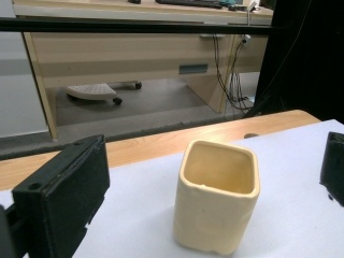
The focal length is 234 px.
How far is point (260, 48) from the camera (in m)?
1.725
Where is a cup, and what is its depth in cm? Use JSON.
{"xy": [216, 203], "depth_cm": 22.6}
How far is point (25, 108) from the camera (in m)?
1.213
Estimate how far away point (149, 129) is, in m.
1.581
